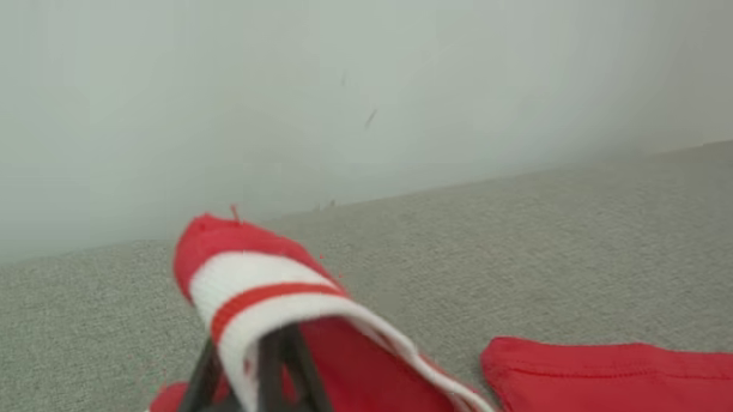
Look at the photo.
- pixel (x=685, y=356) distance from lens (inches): 11.2
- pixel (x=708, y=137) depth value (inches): 31.9
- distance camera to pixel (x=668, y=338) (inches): 12.0
